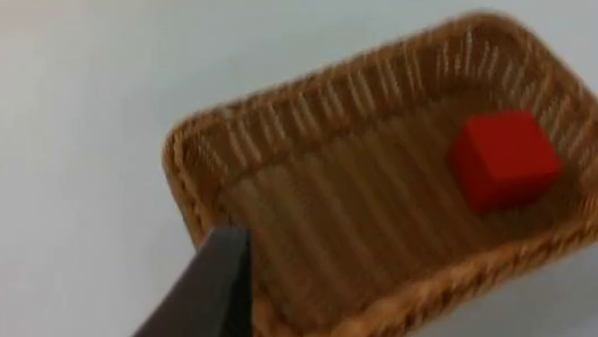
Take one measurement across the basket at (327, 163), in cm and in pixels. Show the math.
Physical size ≈ 18.8 cm
Edge pixels: (363, 53), (455, 304)
Size in pixels = √((455 - 363)² + (304 - 53)²) = 267 px
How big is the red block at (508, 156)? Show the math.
Physical size ≈ 6.7 cm
Edge pixels: (457, 179), (547, 139)
Size in pixels = √((547 - 457)² + (179 - 139)²) = 98 px
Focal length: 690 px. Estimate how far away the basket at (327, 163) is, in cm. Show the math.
Depth = focal length · physical size / size in pixels = 690 · 18.8 / 267 = 48.6 cm
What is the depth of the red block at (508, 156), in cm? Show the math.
Depth = focal length · physical size / size in pixels = 690 · 6.7 / 98 = 47.2 cm
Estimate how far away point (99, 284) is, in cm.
47.0
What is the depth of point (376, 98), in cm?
52.9
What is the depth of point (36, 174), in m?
0.52
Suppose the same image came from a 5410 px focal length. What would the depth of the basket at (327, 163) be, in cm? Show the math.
Depth = focal length · physical size / size in pixels = 5410 · 18.8 / 267 = 380.9 cm
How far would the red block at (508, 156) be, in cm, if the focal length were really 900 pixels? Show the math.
Depth = focal length · physical size / size in pixels = 900 · 6.7 / 98 = 61.5 cm
